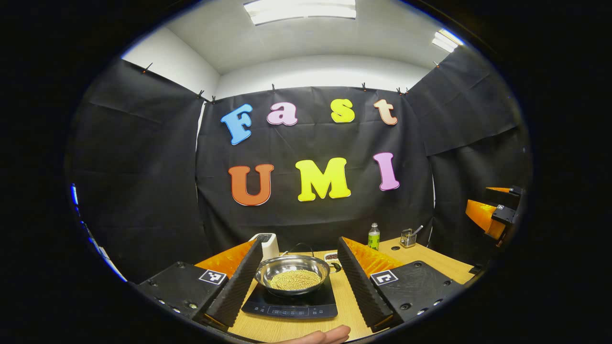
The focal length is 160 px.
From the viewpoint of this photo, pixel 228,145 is 100.2 cm away.
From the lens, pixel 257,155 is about 100.3 cm away.
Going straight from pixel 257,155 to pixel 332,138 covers 53.0 cm.
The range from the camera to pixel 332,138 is 100.6 cm.
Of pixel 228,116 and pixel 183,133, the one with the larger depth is pixel 228,116.
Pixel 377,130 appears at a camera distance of 97.0 cm.
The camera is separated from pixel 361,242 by 84.9 cm.
